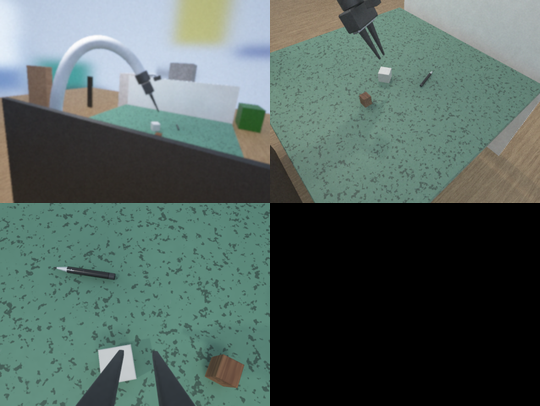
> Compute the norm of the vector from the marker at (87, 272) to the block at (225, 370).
Approx. 0.251 m.
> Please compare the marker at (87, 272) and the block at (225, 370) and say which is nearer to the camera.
The block.
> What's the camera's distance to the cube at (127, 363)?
Approx. 0.236 m.
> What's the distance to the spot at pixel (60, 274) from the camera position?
Approx. 0.328 m.
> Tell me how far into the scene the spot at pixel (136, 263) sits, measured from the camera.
Approx. 0.339 m.
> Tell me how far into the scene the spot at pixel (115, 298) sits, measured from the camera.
Approx. 0.314 m.
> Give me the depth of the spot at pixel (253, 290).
Approx. 0.324 m.
